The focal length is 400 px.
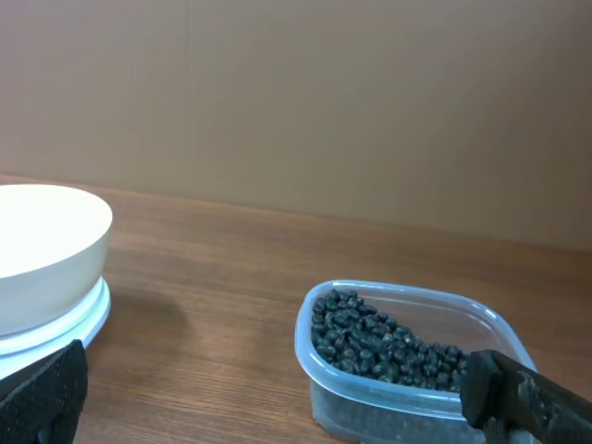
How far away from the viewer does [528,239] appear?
2.081 ft

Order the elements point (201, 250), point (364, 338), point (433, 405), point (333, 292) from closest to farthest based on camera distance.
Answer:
point (433, 405)
point (364, 338)
point (333, 292)
point (201, 250)

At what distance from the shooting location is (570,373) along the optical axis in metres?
0.377

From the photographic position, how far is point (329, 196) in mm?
630

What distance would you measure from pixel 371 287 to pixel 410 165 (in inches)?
12.53

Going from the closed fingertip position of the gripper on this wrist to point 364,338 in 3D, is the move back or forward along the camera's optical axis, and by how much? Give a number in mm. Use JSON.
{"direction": "forward", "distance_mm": 195}

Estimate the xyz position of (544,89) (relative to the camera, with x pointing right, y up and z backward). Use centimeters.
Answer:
(33.3, 17.8, -54.4)

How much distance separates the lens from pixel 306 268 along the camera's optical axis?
0.493 metres

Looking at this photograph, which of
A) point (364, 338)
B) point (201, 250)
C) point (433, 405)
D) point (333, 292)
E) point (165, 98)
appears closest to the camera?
point (433, 405)

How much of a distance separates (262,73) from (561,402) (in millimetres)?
556

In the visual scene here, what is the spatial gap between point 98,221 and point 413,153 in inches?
17.24

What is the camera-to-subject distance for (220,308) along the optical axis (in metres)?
0.402

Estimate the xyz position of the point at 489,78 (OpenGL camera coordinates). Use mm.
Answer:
(259, 193, -543)

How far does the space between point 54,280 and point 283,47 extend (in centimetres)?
42.0

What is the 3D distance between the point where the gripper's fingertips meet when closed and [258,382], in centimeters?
24.9

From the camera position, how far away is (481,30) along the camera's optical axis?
52.0cm

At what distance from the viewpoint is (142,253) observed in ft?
1.570

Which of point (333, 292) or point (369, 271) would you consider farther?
point (369, 271)

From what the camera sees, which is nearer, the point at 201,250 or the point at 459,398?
the point at 459,398

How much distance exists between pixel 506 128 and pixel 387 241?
22.8 cm

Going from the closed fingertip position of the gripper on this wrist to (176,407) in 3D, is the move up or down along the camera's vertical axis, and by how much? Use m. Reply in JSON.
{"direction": "down", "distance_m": 0.104}

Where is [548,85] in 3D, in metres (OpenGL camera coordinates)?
(0.337, 0.182, -0.542)

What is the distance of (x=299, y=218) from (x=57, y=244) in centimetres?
34.0

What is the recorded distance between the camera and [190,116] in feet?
1.950

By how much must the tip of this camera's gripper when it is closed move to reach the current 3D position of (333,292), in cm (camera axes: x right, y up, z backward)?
(3.3, -2.2, -22.9)

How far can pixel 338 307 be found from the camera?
314 mm

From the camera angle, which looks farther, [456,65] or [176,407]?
[456,65]
